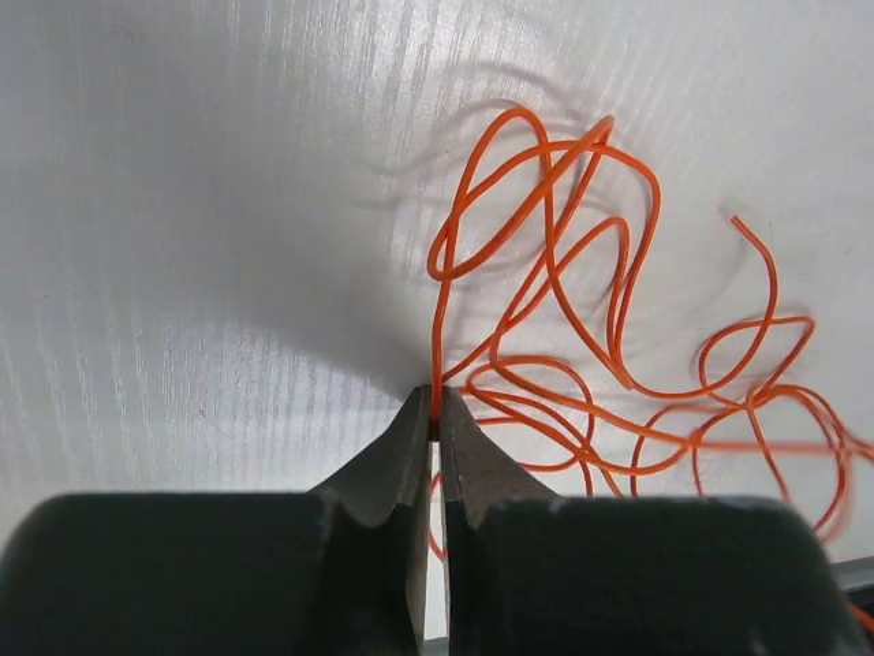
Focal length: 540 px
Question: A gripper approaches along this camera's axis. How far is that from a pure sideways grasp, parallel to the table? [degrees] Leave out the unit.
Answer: 50

